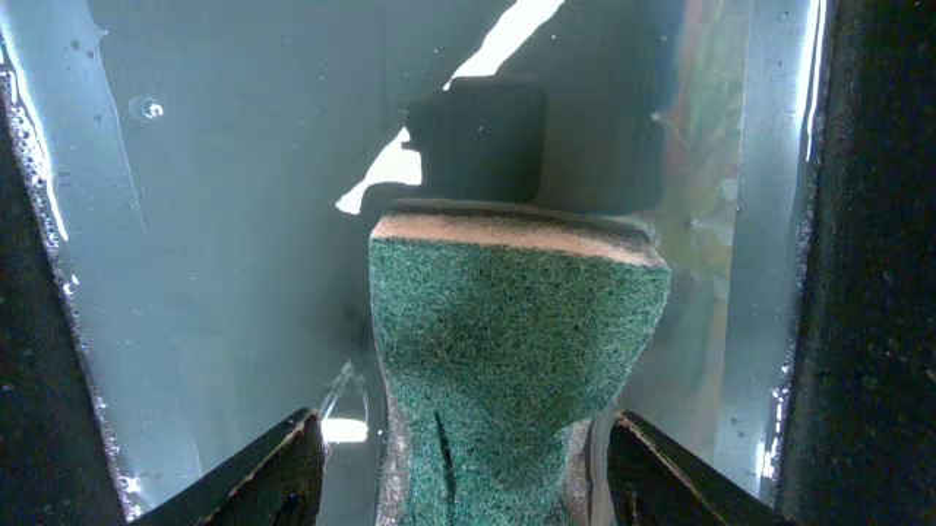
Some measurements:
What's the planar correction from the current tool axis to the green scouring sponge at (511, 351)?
Right: 9 mm, up: 22 mm.
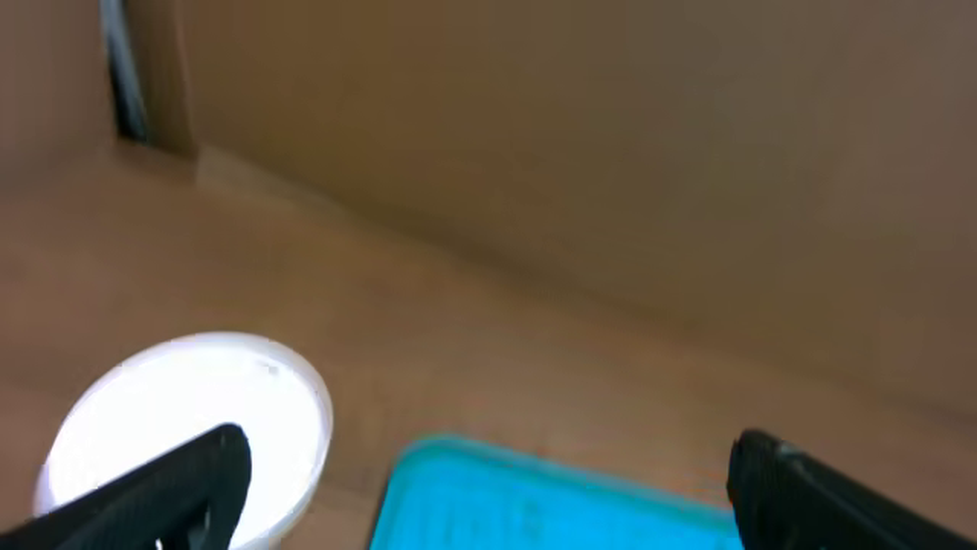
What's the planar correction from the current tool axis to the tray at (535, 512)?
Right: 38 mm, down: 297 mm.
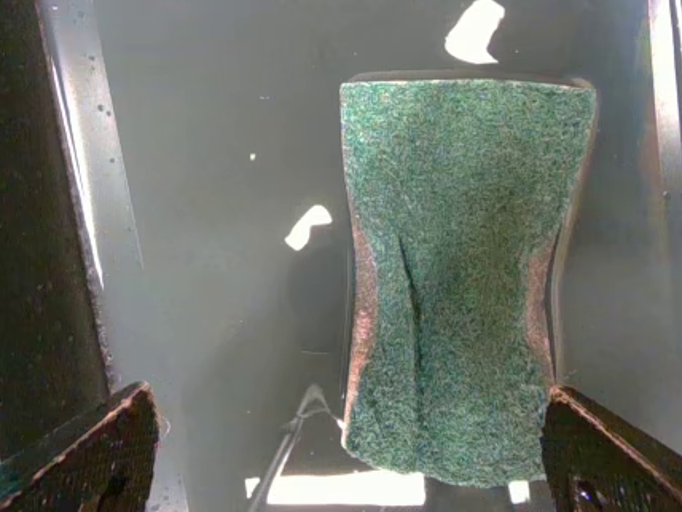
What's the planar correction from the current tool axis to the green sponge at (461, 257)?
Right: 25 mm, up: 16 mm.
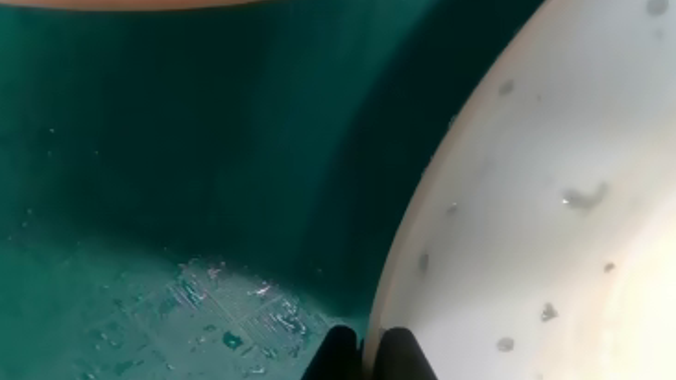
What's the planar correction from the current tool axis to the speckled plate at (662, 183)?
Right: 49 mm, up: 24 mm.
